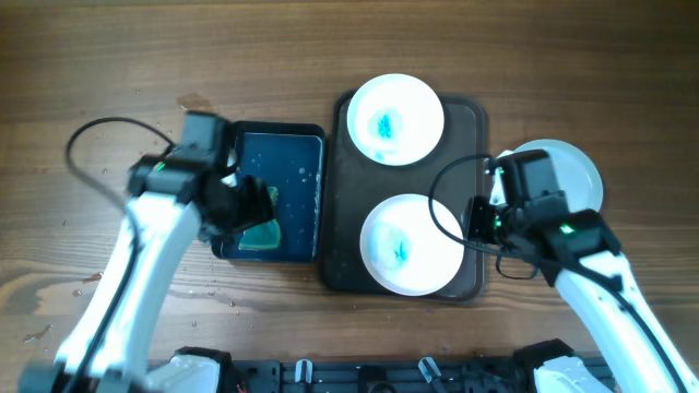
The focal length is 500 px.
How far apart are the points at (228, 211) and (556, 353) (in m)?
0.484
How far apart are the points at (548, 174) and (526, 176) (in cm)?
2.7
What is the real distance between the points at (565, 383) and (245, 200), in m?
0.473
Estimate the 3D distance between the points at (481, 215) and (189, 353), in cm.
45.2
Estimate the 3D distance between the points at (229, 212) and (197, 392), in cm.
22.9
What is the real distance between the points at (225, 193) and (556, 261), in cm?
39.3
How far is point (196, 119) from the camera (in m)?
0.573
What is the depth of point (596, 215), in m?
0.542
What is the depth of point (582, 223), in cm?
53.8
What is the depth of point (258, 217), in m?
0.670
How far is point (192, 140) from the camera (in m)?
0.569
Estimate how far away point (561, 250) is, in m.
0.520
